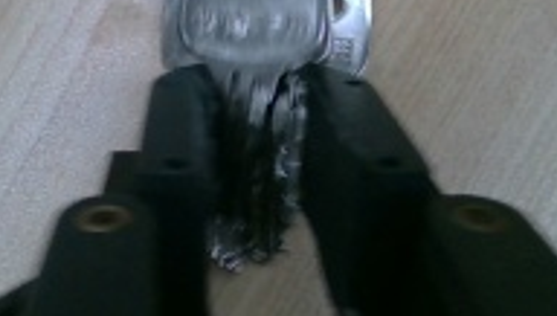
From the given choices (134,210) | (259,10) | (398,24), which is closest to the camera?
(134,210)

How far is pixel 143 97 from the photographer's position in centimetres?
11.0

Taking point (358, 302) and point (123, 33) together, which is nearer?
point (358, 302)

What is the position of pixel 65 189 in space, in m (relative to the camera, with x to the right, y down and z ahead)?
(-0.038, 0.006, 0.110)

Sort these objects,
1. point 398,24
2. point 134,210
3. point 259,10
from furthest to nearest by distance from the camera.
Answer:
point 398,24 → point 259,10 → point 134,210

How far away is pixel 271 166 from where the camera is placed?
0.308 ft

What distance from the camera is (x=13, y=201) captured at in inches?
4.28

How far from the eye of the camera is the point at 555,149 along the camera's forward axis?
0.120 metres

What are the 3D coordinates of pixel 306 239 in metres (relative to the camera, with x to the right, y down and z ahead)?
(0.004, 0.013, 0.106)

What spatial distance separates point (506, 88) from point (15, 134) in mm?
88

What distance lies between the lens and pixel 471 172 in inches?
4.67

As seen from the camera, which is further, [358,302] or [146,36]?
[146,36]

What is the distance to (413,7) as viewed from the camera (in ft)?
0.378

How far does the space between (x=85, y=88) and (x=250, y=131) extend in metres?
0.035

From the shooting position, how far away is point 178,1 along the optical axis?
0.101m

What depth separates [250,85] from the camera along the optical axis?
0.092 meters

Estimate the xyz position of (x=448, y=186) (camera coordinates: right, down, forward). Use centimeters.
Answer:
(2.9, 0.5, 11.8)

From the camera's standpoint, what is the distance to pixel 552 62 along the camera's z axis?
119mm

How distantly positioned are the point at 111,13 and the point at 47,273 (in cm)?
6.1

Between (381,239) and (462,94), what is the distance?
1.98 inches

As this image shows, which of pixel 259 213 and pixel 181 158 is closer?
pixel 181 158

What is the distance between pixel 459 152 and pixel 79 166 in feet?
0.222
